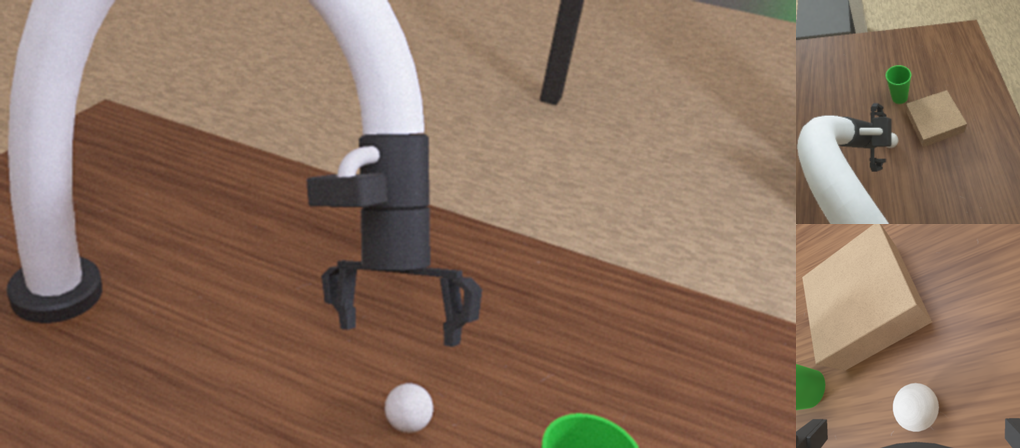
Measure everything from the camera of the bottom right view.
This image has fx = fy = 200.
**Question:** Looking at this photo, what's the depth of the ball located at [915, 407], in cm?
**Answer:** 16.9 centimetres.

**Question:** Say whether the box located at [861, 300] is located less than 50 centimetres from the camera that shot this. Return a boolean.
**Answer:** True

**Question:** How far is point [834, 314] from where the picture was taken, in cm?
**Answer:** 23.3 centimetres.

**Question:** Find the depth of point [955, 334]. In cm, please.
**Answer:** 21.6 centimetres.

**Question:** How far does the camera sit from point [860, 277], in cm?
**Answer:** 23.3 centimetres.

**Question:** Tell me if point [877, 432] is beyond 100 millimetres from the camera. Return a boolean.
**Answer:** True

